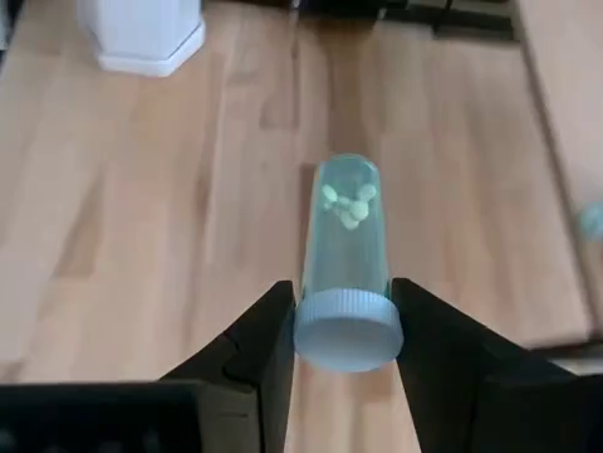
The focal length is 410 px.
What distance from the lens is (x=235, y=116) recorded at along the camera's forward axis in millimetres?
436

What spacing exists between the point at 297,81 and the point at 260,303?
0.417 meters

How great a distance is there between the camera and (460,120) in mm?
473

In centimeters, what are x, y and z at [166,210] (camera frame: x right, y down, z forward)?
(-12.8, -1.5, 38.8)

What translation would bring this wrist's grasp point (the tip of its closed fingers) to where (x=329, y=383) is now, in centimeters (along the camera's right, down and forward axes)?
(1.2, 11.6, 24.0)

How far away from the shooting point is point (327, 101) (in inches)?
18.05

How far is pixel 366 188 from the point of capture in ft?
0.401

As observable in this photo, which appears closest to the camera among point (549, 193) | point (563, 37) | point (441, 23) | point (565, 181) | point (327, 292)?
point (327, 292)

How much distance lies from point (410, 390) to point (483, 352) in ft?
0.086

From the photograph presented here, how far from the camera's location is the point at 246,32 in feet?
1.579

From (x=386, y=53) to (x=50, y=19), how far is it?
1.266 feet

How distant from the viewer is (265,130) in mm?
435

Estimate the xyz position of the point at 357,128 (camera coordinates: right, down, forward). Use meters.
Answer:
(0.062, -0.108, 0.450)

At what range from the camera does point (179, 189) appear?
398 mm

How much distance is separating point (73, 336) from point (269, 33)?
384mm

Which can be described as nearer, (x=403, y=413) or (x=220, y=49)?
(x=403, y=413)

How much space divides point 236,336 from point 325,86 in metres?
0.436

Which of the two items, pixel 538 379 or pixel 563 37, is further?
pixel 563 37

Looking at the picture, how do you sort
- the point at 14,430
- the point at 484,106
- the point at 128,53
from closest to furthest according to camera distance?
the point at 14,430, the point at 128,53, the point at 484,106

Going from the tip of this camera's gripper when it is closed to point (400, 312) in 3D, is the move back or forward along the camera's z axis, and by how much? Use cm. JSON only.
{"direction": "back", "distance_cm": 2.0}

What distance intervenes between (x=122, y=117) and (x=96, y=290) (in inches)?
7.06

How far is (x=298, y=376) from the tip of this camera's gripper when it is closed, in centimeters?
26.3

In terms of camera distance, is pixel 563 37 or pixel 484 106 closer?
pixel 563 37

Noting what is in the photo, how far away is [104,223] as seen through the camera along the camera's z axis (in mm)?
376

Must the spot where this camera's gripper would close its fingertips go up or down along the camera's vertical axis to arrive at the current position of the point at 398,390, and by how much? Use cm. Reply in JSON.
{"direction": "down", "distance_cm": 12.5}

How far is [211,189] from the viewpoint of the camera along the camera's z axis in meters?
0.402

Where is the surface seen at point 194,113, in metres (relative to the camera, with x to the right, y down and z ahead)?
(-0.113, -0.119, 0.431)
